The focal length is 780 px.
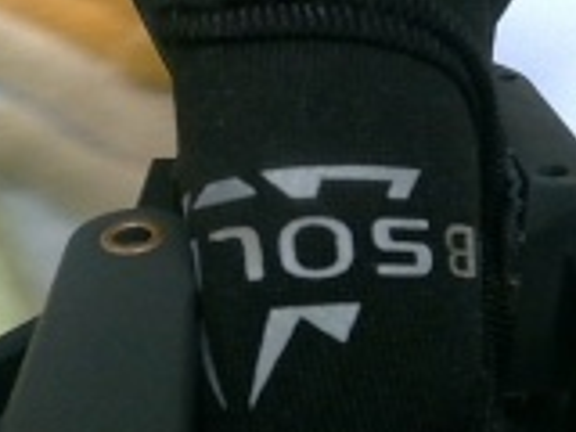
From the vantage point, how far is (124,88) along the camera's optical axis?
0.772 ft

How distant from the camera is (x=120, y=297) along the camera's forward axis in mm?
72

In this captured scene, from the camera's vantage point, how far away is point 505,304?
0.272 ft

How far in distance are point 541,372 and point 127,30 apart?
189 millimetres

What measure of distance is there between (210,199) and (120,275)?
0.011 m

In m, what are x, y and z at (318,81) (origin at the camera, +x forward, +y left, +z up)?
(0.075, -0.003, 0.013)

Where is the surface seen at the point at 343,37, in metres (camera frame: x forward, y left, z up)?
(0.075, -0.006, 0.018)

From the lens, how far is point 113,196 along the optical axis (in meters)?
0.228

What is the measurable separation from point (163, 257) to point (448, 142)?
3.0cm

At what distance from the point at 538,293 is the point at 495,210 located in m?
0.010

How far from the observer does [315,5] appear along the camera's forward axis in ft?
0.246

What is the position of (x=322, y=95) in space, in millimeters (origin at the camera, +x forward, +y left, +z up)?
(74, -3, 12)

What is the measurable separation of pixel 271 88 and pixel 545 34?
0.208 metres

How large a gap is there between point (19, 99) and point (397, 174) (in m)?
0.198

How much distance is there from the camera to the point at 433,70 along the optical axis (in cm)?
7.8

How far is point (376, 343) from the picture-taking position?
0.072 m

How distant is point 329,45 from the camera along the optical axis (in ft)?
0.247

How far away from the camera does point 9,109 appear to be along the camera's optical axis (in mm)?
242
